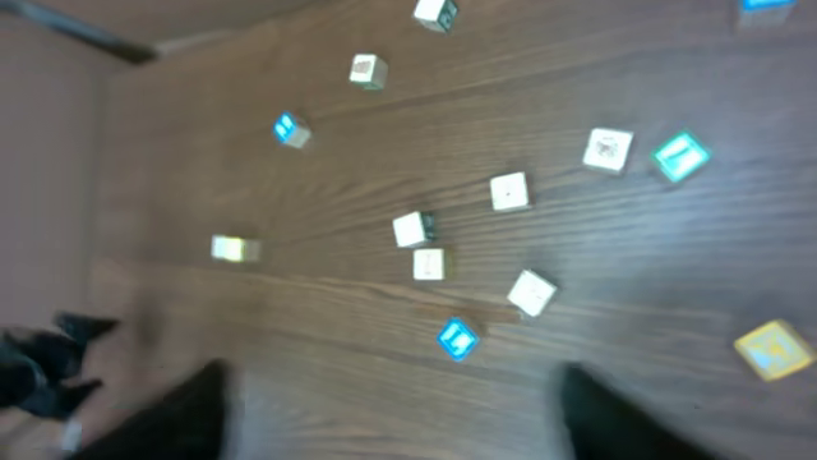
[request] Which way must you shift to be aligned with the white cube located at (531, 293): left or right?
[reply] right
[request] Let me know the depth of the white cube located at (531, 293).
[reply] 14.1 in
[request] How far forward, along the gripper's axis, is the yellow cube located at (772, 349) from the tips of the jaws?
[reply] 5.7 in
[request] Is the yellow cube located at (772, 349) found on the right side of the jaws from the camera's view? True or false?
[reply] true
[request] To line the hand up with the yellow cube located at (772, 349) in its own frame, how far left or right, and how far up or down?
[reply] right by 9.7 in; down by 4.6 in
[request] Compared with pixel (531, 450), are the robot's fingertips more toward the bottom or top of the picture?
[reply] top
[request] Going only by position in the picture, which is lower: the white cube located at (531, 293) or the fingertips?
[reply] the fingertips
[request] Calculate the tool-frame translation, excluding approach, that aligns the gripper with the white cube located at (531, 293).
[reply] right by 4.3 in; down by 5.1 in
